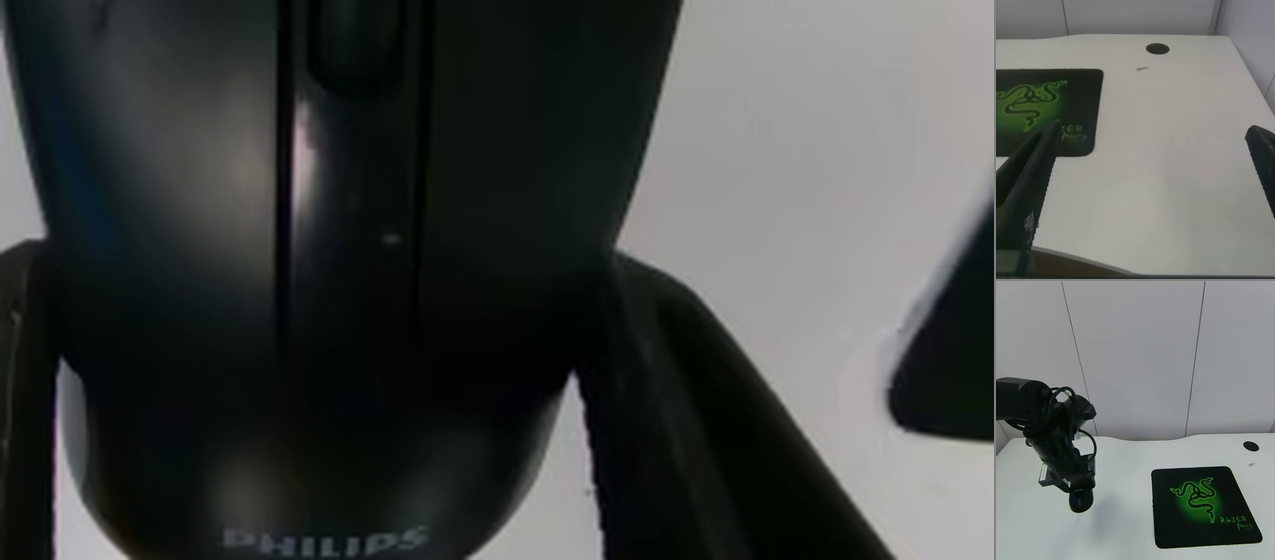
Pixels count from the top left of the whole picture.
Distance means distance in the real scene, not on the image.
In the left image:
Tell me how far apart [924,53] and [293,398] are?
204mm

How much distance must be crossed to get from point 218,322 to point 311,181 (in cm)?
1.5

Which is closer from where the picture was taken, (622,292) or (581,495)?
(622,292)

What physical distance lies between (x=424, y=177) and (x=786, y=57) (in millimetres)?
180

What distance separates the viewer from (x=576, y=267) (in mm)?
115

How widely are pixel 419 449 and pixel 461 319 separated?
0.045 ft

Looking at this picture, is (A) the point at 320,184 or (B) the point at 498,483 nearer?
(A) the point at 320,184

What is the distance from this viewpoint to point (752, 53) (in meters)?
0.26

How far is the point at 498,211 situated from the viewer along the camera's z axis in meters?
0.11

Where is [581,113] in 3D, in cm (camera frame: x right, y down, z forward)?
(0.6, -1.4, 10.7)

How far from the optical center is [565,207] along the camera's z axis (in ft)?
0.36

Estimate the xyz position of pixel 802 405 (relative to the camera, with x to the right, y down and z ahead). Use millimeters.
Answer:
(72, 31, 320)

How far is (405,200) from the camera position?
0.335ft

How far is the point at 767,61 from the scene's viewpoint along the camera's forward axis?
0.872ft

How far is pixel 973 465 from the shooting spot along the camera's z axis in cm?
34.5

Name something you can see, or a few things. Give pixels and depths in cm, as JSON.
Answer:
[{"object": "mouse", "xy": [330, 83], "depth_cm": 9.7}]

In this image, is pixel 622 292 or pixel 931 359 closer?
pixel 622 292

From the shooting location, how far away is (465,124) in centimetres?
10.2
